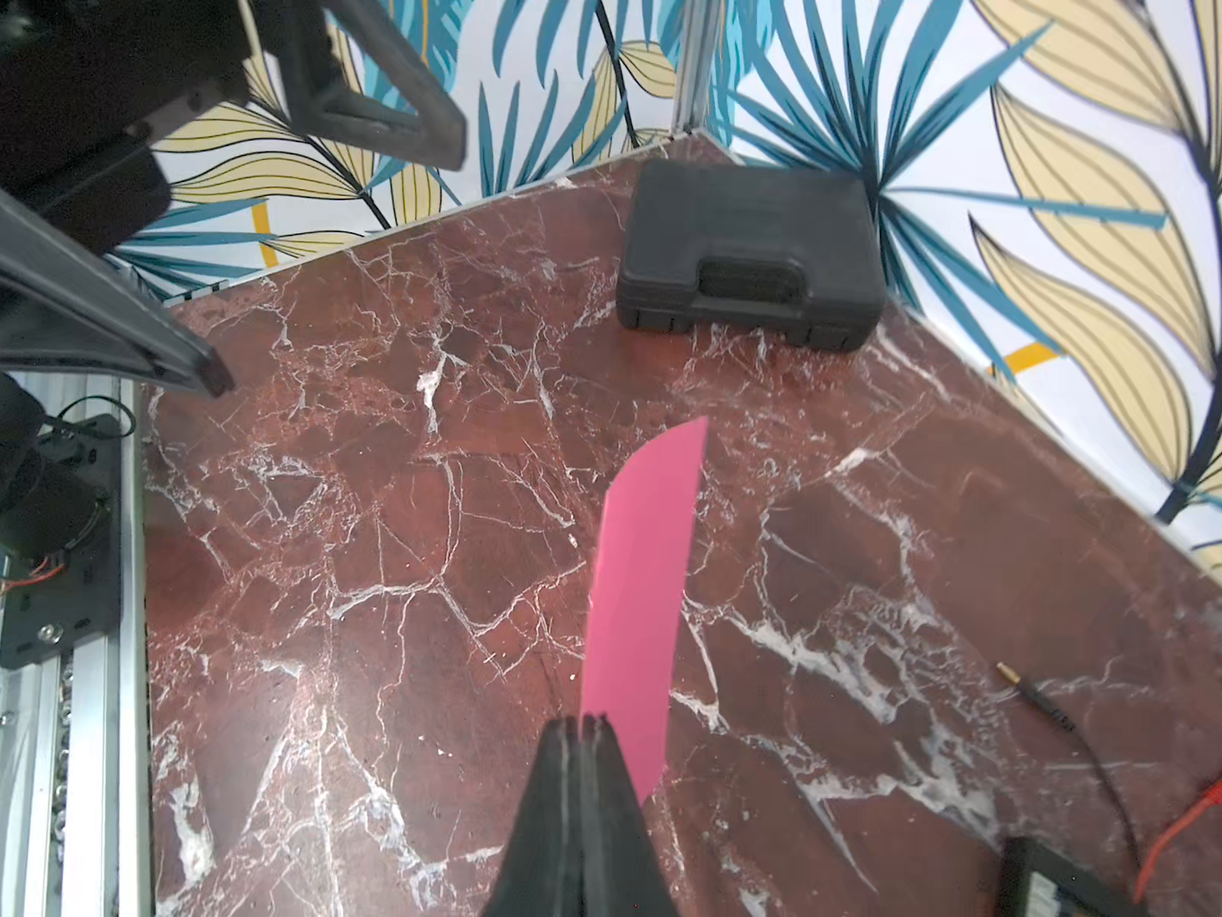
In this image, is the black plastic case seen at column 751, row 246 narrower than 0.3 m? Write 1 for yes and 0 for no.
1

